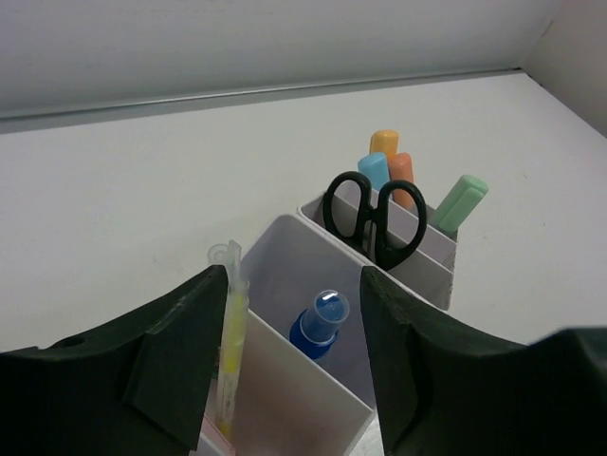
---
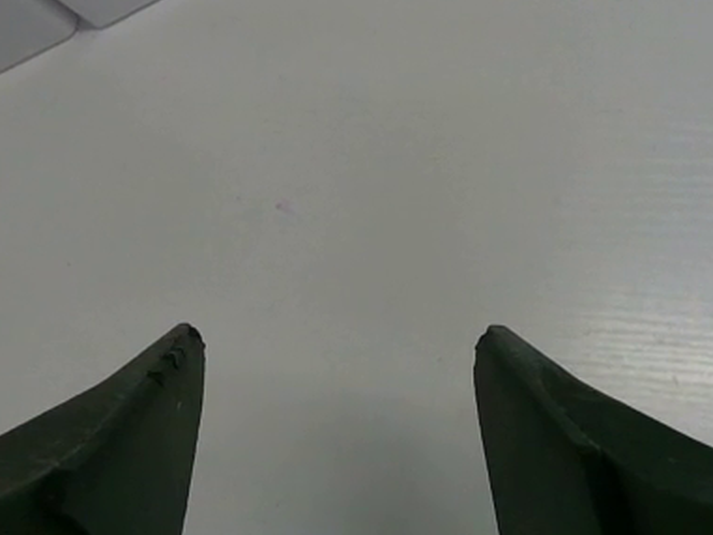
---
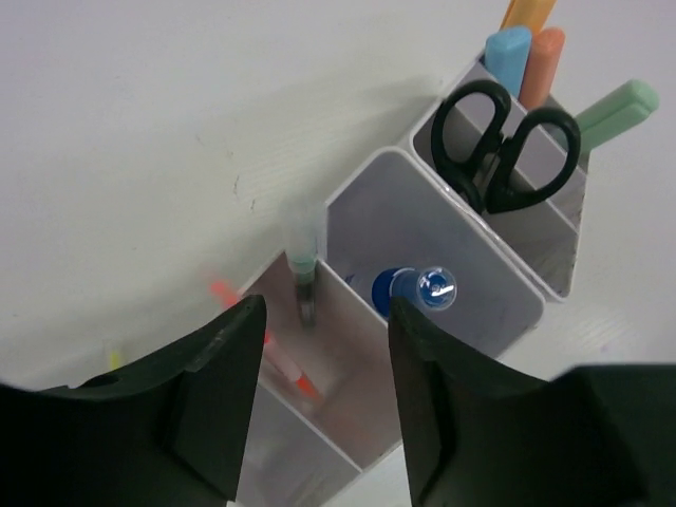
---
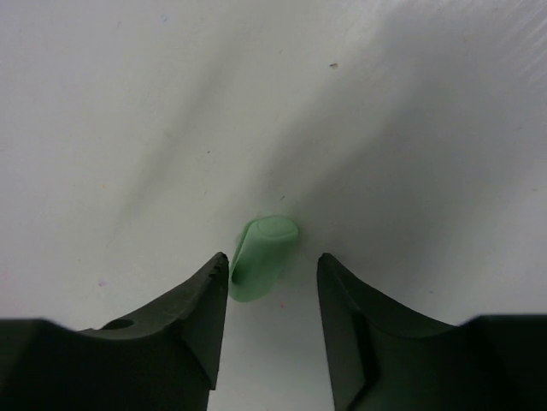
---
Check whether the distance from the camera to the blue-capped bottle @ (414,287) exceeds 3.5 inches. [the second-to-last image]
Yes.
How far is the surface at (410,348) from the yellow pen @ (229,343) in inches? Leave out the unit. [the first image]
4.6
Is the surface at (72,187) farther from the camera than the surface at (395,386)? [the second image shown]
Yes.
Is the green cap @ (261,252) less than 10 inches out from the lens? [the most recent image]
Yes.
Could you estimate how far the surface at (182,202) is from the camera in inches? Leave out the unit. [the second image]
14.9
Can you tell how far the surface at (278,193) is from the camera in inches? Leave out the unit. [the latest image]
5.6
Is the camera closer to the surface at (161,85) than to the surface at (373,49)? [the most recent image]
No.
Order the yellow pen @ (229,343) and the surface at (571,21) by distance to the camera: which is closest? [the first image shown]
yellow pen @ (229,343)
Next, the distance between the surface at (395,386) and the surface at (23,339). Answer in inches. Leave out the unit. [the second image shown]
8.1
